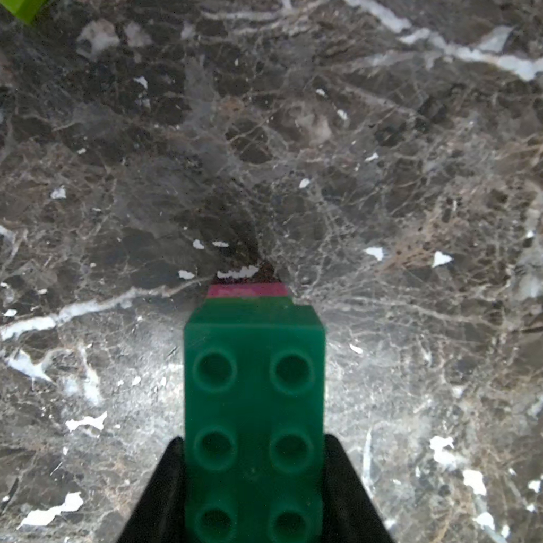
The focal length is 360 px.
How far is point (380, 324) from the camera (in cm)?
15.5
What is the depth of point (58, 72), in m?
0.141
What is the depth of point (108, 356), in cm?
15.5
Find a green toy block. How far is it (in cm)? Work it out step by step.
Pixel: (251, 342)
Endpoints: (184, 436), (323, 436)
Span in pixels = 323 - 184 = 139 px
Real span ≈ 3.0 cm
Depth = focal length * real span / span in pixels = 360 * 3.0 / 139 = 7.8 cm
